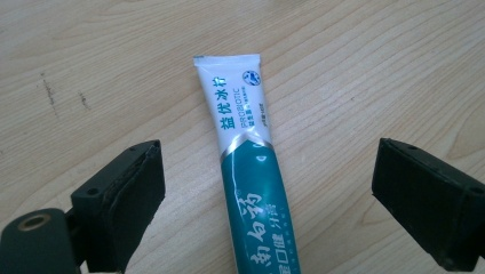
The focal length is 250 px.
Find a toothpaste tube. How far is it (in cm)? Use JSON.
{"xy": [229, 74], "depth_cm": 16.3}
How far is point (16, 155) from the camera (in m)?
0.169
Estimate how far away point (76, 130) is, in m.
0.173
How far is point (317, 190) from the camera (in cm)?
15.4
